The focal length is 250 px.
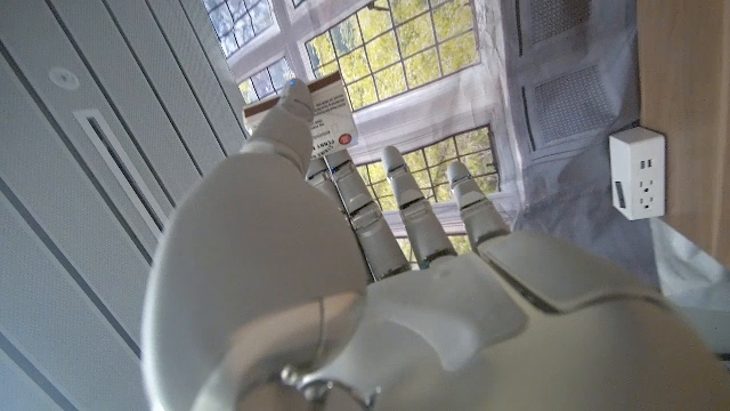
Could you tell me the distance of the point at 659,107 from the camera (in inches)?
16.83

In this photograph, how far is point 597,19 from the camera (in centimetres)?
41.4

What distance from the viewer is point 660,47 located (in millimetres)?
414

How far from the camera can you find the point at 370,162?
63.7 cm

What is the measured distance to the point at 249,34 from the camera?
65.2cm

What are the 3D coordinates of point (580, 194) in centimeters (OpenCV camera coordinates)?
(43.1, -3.0, 49.5)

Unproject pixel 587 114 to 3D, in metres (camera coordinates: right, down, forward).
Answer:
(0.420, -0.163, 0.465)

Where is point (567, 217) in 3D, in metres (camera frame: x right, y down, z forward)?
(0.422, 0.011, 0.515)

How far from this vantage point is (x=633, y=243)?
0.503 m

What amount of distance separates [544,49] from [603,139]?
188 mm

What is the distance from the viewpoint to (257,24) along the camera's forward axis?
634mm

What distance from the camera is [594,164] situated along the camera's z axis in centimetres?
47.7

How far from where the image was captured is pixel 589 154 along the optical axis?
1.570ft
